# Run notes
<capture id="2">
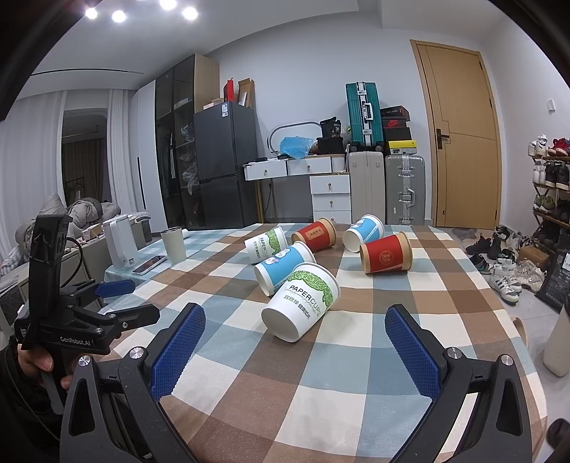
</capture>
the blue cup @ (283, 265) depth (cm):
32.3
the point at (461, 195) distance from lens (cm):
198.8
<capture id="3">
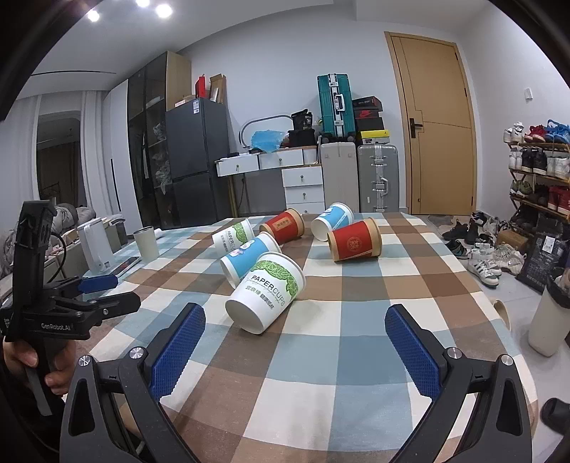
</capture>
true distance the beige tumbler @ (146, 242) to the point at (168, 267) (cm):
37.0
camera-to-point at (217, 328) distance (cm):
24.3
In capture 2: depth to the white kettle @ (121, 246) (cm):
72.5
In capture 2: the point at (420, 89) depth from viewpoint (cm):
172.5
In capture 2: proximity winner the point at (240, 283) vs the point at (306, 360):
point at (306, 360)
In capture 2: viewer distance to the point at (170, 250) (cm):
74.7
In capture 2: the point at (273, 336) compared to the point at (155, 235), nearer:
point at (273, 336)
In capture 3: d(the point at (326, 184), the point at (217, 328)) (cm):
179.3
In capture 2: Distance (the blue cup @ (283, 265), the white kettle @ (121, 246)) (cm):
83.2
